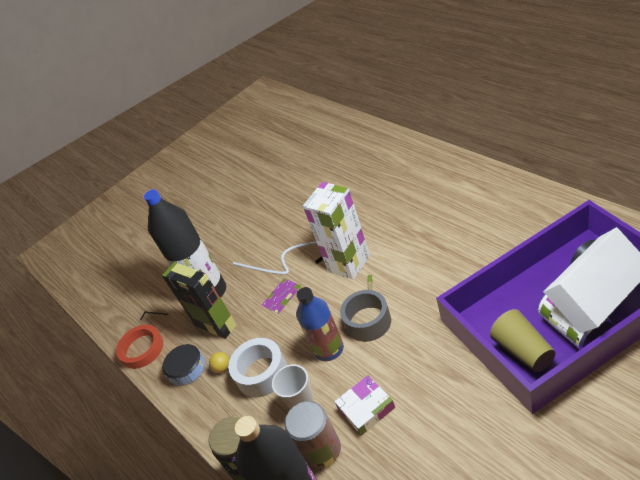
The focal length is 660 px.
The box at (597,281) and the can at (183,364) sit about 82 cm from each other.
Comparing how far the can at (183,364) and the box at (597,281) are from the camera, the nearer is the box.
From the lens, the point at (624,212) is about 138 cm away.
